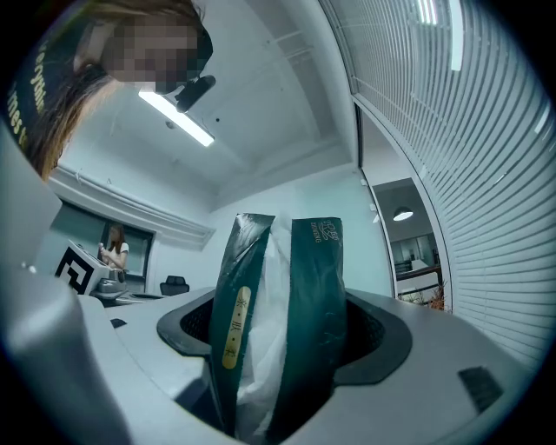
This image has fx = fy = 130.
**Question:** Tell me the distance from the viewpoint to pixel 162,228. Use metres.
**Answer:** It's roughly 2.05 m from the lens.

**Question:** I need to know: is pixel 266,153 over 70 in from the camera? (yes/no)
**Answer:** Yes.

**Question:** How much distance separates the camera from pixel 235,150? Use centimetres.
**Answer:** Its depth is about 239 cm.

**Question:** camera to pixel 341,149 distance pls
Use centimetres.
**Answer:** Around 190 cm.

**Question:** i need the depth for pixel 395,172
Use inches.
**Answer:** That's 56 in.

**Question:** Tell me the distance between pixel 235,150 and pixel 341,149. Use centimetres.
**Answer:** Approximately 199 cm.

